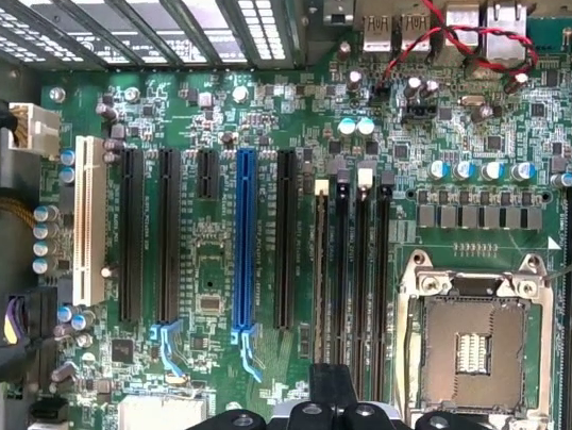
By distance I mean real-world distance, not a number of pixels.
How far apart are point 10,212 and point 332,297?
0.562 feet

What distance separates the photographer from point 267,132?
21.9 centimetres

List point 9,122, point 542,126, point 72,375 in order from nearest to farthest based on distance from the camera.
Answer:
1. point 9,122
2. point 542,126
3. point 72,375

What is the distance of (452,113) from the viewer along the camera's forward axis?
0.688 feet

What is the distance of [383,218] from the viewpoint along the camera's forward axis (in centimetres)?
20.8

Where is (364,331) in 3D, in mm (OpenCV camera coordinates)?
(40, 59, 212)

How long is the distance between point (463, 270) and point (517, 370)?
0.057 meters

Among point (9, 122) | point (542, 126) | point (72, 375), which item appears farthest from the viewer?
point (72, 375)

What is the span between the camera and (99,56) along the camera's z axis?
211 millimetres

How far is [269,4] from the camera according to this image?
15.2 cm

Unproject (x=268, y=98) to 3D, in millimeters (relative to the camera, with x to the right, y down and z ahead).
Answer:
(-9, -61, 219)

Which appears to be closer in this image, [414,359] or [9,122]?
[9,122]

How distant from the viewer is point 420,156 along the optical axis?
0.211 meters

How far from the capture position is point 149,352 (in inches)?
8.86

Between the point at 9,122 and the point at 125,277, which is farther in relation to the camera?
the point at 125,277

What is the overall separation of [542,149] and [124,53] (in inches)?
8.37

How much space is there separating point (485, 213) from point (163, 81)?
0.587 feet

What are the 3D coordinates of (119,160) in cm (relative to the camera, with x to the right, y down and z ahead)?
(-8.6, -2.8, 21.8)

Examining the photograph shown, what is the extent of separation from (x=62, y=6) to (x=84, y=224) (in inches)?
3.97

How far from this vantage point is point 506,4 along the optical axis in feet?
0.584

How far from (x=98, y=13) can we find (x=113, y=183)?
89 mm

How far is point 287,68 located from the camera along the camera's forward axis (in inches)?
8.55

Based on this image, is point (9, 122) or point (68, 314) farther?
point (68, 314)
